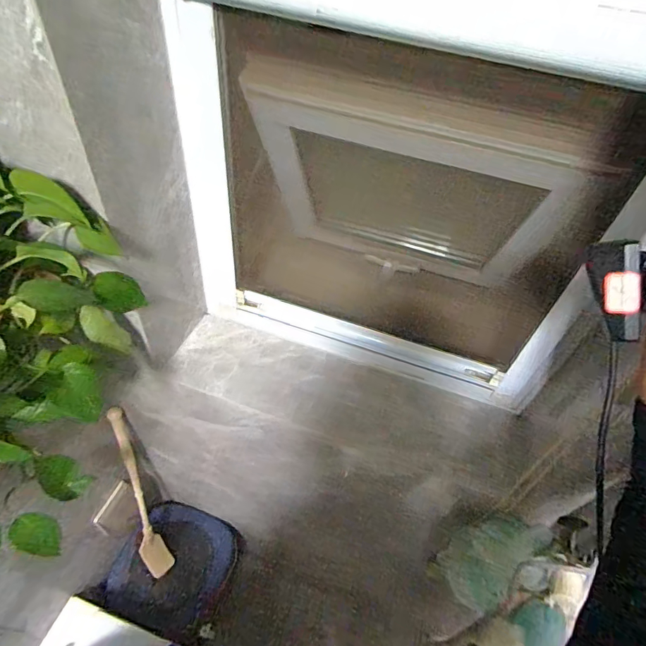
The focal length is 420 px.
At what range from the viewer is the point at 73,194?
0.472 metres

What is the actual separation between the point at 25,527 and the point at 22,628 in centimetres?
44.0

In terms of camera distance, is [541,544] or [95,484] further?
[95,484]

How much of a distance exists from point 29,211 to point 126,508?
742mm

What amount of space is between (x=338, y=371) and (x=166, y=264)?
1.122ft

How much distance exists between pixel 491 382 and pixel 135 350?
1.786 feet

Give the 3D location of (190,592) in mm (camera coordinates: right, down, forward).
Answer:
(-315, 641, 1011)

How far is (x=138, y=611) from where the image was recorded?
98.0 cm

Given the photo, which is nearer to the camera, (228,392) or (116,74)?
(116,74)

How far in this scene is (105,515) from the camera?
3.018ft

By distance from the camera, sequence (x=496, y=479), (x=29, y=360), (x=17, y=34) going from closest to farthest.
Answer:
(x=17, y=34) → (x=29, y=360) → (x=496, y=479)

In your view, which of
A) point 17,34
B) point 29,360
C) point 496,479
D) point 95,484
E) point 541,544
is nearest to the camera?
point 17,34

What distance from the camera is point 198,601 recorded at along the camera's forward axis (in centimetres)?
100.6

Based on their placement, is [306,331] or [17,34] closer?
[17,34]

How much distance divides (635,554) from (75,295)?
0.601 meters

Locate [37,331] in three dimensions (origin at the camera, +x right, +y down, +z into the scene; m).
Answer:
(-0.330, 0.010, 0.490)

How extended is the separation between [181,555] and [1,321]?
805 millimetres

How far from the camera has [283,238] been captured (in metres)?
0.774

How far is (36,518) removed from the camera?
0.576 metres

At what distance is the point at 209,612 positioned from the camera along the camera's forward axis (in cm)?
99.8

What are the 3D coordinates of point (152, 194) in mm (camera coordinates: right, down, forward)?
(-225, -169, 559)

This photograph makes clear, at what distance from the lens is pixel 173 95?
1.715 feet

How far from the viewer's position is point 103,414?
2.637 ft
